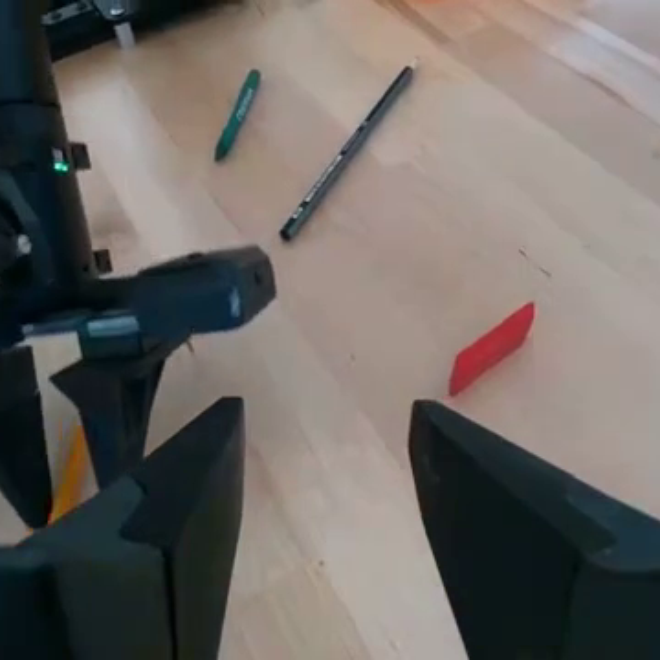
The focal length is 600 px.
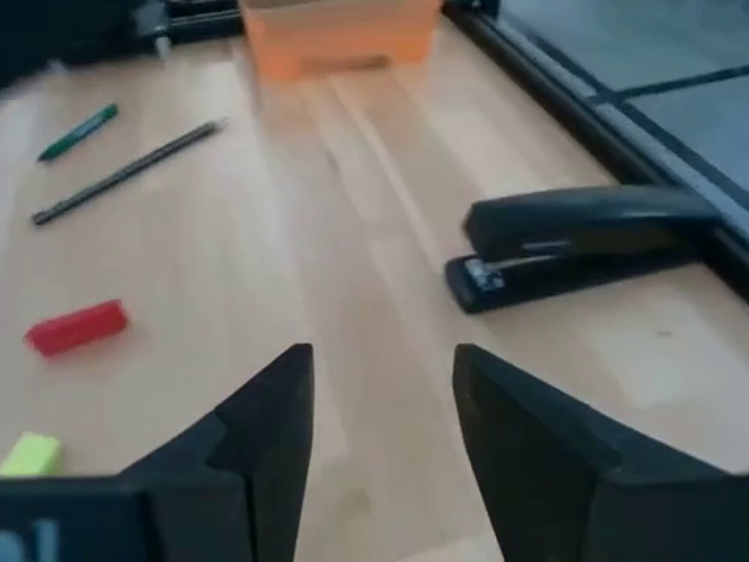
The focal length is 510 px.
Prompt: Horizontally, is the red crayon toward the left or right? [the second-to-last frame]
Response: Right

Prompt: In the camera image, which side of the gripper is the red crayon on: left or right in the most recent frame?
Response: Left

